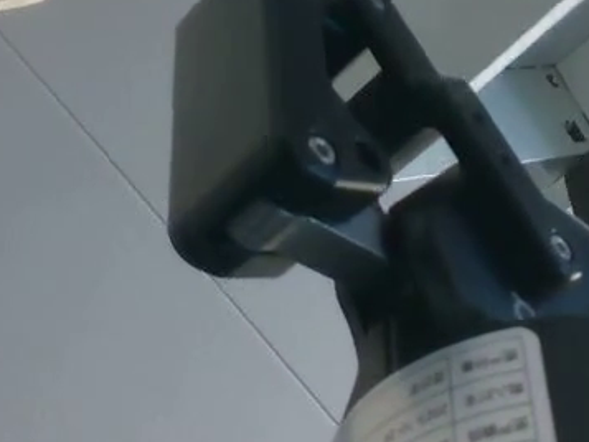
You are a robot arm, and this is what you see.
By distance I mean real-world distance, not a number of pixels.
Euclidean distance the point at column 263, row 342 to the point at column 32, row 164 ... 0.36 metres
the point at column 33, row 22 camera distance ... 1.28 metres
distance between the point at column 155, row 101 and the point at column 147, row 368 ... 0.34 metres
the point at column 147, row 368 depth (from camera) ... 1.23 metres
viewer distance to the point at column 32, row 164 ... 1.25 metres
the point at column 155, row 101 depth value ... 1.29 metres
